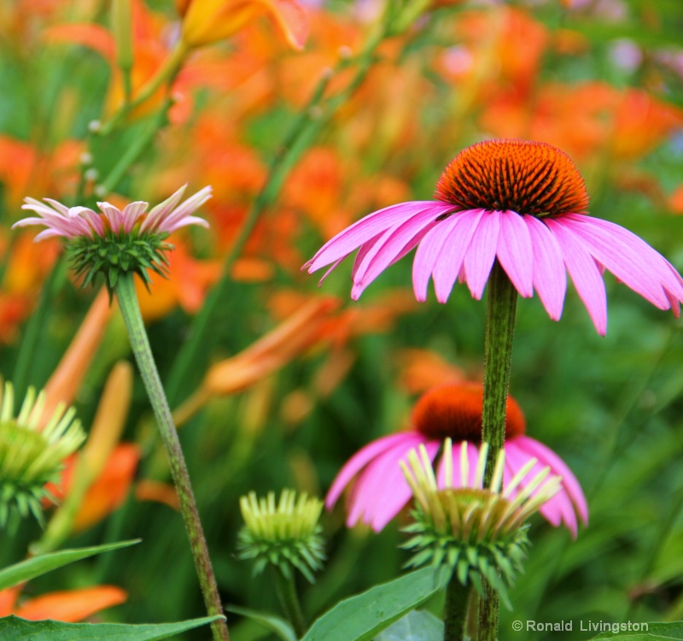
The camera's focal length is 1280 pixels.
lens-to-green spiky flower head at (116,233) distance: 29.2 cm.
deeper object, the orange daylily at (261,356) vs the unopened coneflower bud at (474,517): The orange daylily.
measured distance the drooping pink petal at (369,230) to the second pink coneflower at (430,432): 8.6 cm.
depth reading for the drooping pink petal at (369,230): 29.7 cm.
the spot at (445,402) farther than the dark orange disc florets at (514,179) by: 5.0 cm.
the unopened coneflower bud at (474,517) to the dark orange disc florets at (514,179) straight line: 9.5 cm.
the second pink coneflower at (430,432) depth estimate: 36.2 cm.
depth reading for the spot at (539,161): 31.0 cm.
